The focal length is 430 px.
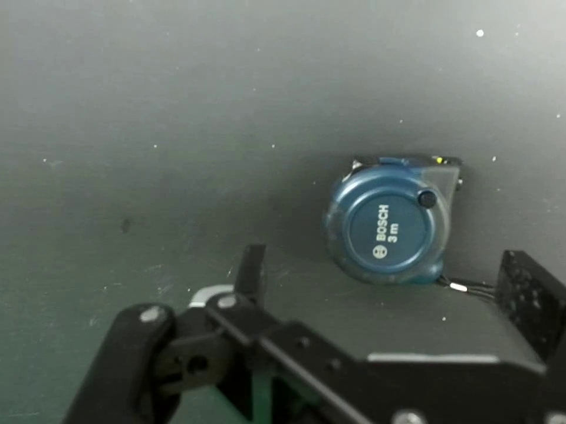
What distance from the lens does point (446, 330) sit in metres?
0.248

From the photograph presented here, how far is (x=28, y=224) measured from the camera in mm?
270

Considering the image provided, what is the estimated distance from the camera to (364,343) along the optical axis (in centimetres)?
26.0

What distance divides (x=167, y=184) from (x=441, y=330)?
0.179 metres

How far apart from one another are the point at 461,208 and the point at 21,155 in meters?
0.248

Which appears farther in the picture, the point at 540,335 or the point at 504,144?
the point at 504,144

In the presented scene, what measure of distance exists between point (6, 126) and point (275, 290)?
0.179m

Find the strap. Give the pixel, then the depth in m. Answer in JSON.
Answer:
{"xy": [458, 287], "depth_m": 0.234}

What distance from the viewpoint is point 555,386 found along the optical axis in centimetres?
7.6

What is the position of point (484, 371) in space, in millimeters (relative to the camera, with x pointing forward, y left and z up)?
(91, -44, -35)

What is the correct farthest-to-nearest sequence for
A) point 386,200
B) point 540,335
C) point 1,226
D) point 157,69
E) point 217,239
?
1. point 1,226
2. point 217,239
3. point 157,69
4. point 386,200
5. point 540,335

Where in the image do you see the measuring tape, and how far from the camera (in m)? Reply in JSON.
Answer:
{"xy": [390, 227], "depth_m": 0.198}

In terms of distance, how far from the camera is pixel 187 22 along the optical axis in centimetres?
21.7

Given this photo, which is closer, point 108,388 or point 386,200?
point 108,388

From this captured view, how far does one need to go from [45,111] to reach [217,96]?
98 millimetres

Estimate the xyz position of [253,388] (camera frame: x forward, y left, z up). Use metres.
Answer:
(0.099, 0.007, -0.040)

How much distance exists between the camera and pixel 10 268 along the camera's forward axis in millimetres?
283

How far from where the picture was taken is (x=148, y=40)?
0.223 m

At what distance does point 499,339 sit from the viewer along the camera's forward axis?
244mm
